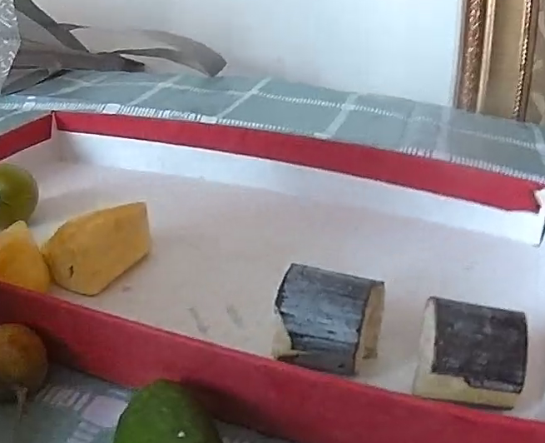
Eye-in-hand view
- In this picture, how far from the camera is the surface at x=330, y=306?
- approximately 0.201 meters
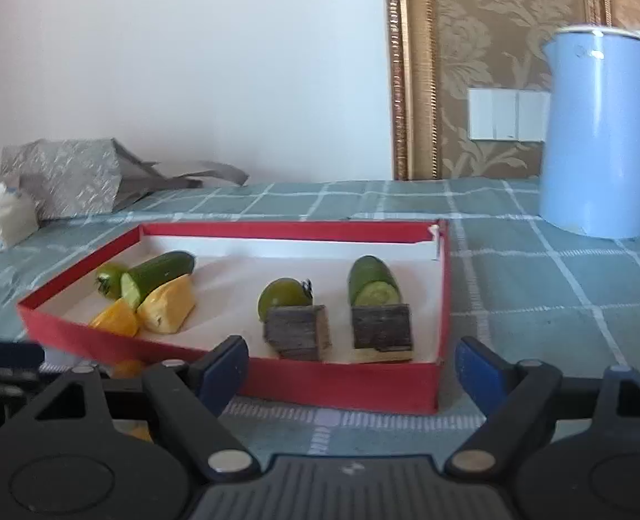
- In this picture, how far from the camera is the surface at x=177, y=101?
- approximately 0.816 meters
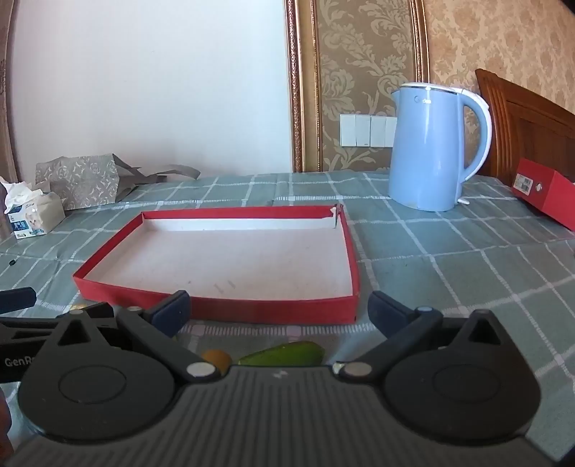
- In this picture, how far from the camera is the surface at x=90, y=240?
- approximately 0.395 meters
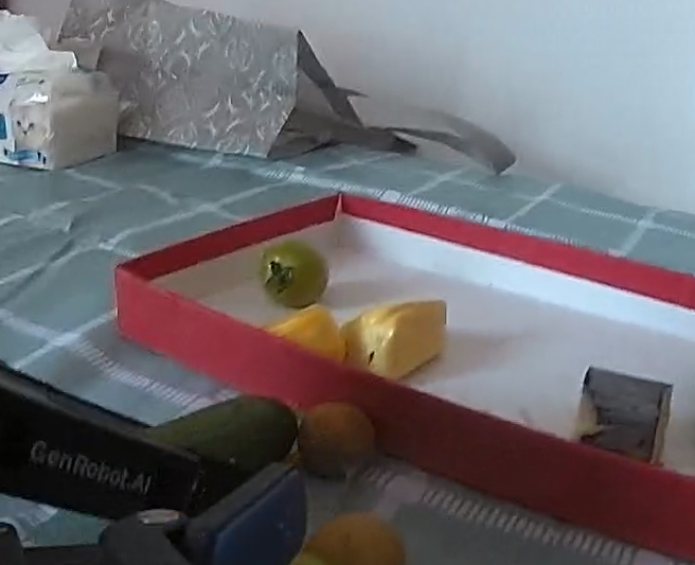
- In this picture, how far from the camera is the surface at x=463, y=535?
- approximately 0.247 meters
